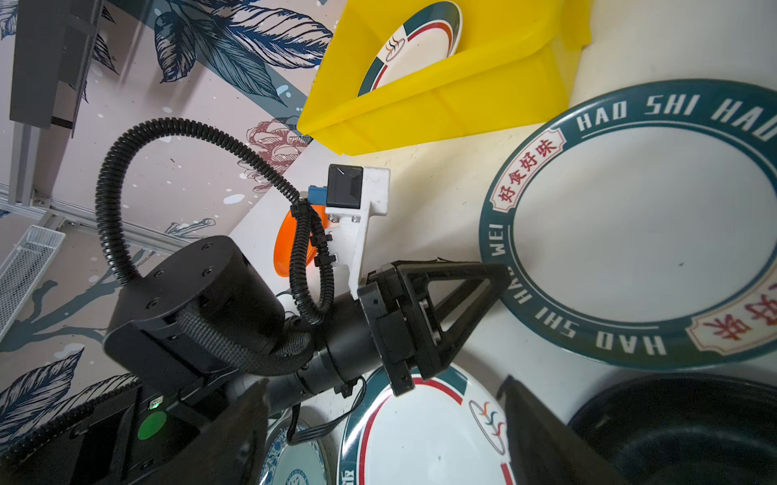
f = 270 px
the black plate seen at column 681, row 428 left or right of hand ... right
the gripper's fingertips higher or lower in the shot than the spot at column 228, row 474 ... higher
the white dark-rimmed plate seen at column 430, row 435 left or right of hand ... right
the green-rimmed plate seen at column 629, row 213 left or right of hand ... right
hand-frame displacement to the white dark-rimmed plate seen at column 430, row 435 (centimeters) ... right by 3.5, down by 14.9, forward by 7.2
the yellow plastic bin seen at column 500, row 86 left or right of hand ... right
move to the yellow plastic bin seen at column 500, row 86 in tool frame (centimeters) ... right by 9.4, up by 9.3, forward by 19.9
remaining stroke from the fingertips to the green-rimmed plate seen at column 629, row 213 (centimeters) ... 11.4
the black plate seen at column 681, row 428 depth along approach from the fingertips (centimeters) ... 2.1
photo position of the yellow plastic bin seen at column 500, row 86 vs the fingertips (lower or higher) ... higher
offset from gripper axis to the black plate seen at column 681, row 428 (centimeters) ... right by 14.6, down by 5.2
